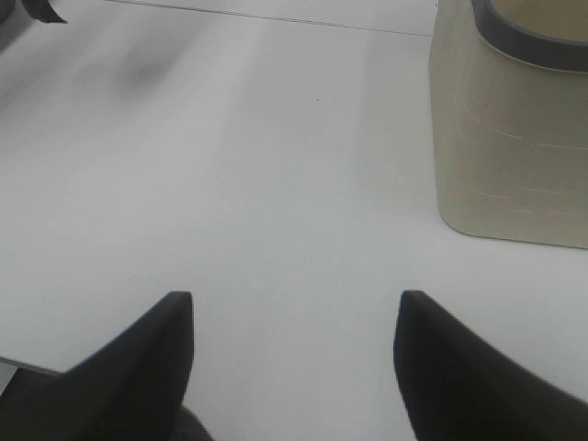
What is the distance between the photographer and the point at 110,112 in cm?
56.1

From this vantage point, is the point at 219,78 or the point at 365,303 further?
the point at 219,78

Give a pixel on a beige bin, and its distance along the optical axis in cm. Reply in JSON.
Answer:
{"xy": [515, 157], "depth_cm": 35.2}

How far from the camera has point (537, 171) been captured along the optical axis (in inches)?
14.19

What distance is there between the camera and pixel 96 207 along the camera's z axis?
465mm

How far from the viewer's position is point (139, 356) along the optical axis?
84 millimetres

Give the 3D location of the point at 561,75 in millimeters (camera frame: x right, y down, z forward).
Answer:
(166, -80, 288)

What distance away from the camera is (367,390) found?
350 millimetres

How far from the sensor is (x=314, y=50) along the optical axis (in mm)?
648

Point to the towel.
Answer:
(40,10)

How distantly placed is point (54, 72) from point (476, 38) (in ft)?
1.752

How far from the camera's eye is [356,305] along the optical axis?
395 mm

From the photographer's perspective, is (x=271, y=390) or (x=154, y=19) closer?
(x=271, y=390)

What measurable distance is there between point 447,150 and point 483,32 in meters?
0.143

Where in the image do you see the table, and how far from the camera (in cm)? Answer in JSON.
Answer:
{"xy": [277, 183], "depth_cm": 48.7}

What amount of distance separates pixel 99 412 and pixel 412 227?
409 mm

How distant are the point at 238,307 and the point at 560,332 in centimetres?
26.7

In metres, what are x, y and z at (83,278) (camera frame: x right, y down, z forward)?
(-0.188, 0.066, 0.412)

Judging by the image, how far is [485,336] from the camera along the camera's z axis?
14.87 inches

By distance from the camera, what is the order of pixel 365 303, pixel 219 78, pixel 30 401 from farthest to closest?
pixel 219 78 → pixel 365 303 → pixel 30 401
